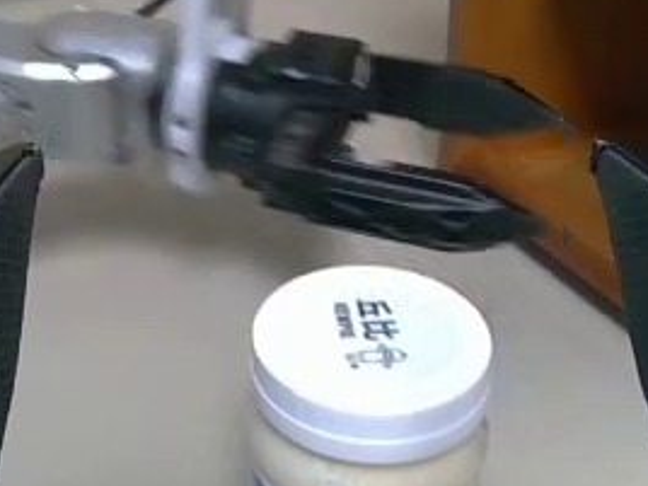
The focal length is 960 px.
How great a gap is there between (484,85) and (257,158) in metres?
0.083

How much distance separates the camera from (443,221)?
0.307 meters

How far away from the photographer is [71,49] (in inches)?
12.92

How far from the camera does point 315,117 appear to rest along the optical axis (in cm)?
31.9

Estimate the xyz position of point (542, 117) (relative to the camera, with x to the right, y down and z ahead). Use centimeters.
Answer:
(7.6, -4.5, 33.9)

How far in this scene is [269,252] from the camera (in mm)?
429

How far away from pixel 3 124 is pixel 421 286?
169mm

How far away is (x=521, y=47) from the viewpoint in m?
0.425

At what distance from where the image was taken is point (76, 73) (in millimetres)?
325

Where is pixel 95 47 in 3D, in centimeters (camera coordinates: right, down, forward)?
(-8.1, -7.0, 32.9)

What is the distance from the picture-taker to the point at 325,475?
0.217 m

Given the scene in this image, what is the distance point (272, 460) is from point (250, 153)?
0.127 m

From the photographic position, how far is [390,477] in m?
0.215

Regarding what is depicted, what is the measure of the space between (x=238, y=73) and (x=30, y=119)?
0.078 meters

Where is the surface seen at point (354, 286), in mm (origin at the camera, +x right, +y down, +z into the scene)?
(7, 10, 243)

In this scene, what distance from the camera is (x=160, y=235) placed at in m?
0.432

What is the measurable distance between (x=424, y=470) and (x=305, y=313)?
45mm

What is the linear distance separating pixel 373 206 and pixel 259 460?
0.108 m
